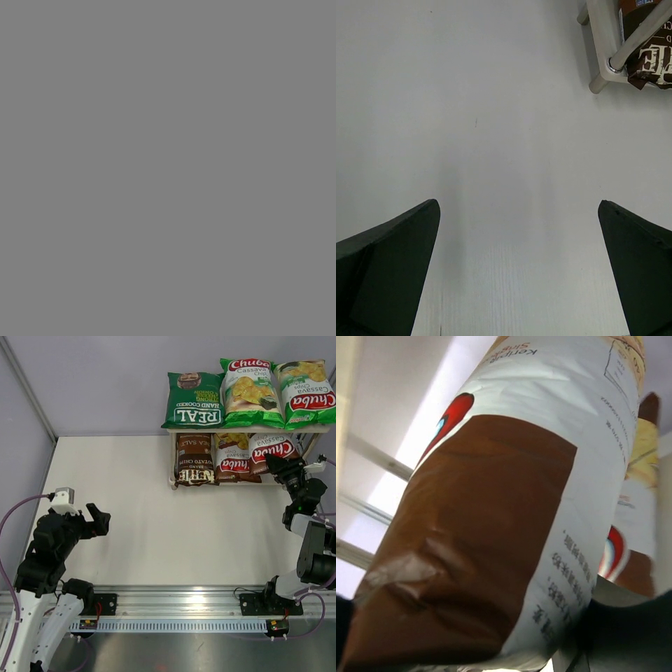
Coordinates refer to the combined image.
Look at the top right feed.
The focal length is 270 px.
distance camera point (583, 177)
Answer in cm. 42.4 centimeters
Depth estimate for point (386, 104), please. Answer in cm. 38.9 centimeters
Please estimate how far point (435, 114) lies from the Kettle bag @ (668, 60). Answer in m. 0.362 meters
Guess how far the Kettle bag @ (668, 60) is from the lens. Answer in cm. 40.1 centimeters
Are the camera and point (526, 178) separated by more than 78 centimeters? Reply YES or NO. NO
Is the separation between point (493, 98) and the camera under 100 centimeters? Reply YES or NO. YES
